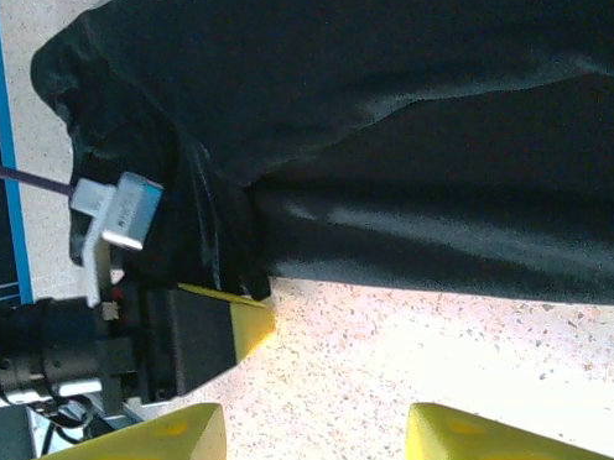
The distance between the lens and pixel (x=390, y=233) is 25cm.
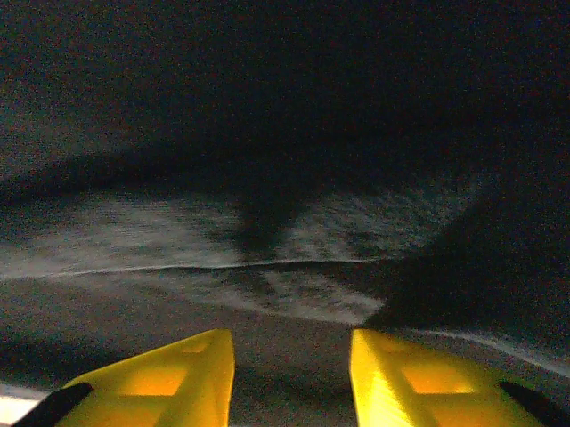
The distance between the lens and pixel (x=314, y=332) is 11cm.
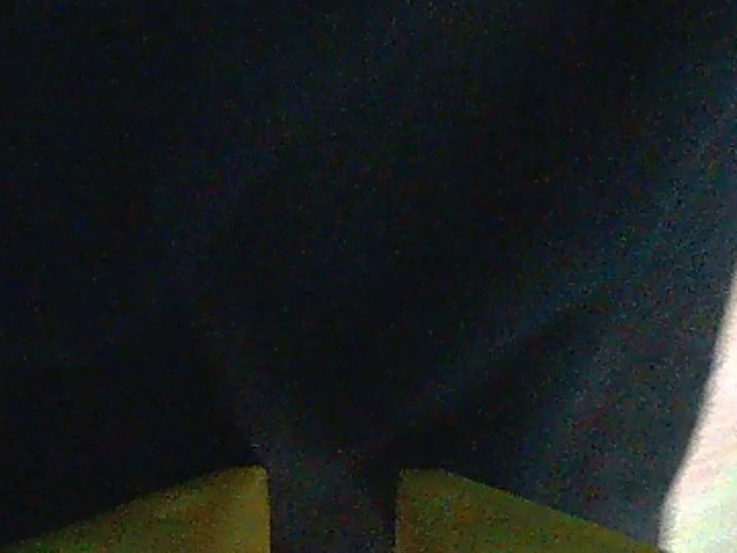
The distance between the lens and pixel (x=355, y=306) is 11cm.
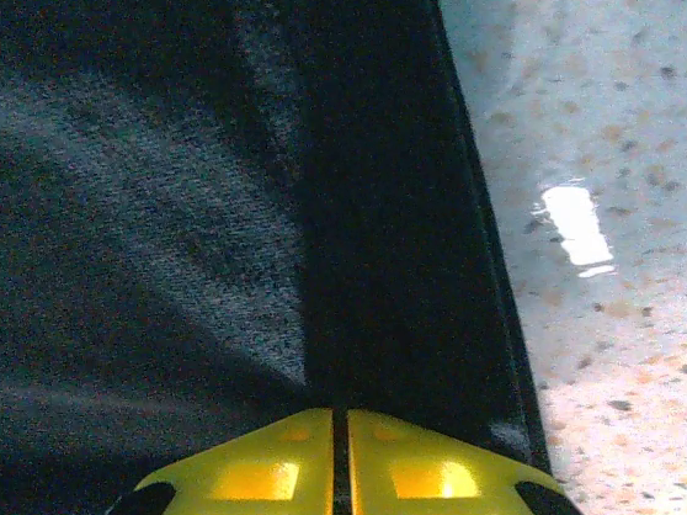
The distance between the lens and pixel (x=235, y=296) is 9cm.
